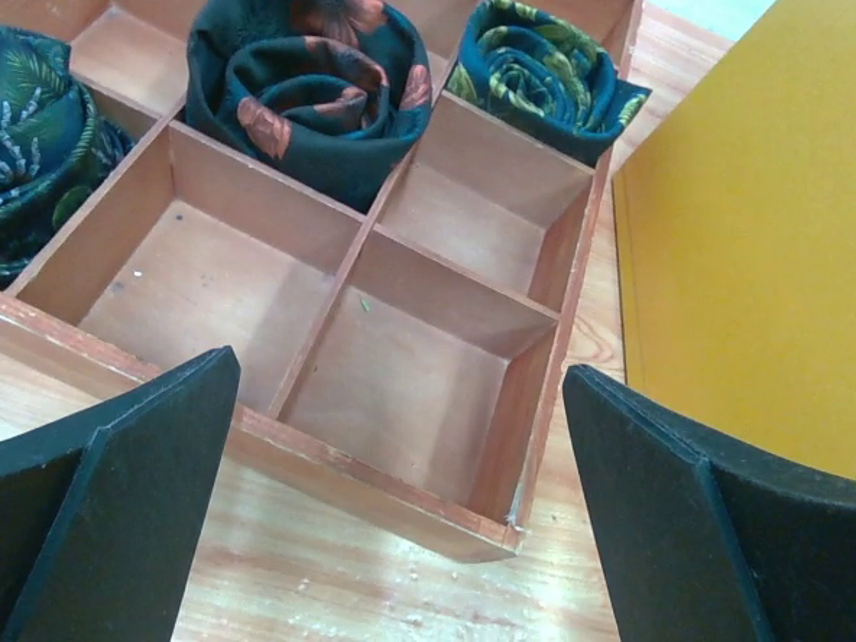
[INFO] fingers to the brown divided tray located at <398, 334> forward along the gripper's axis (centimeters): 6.5
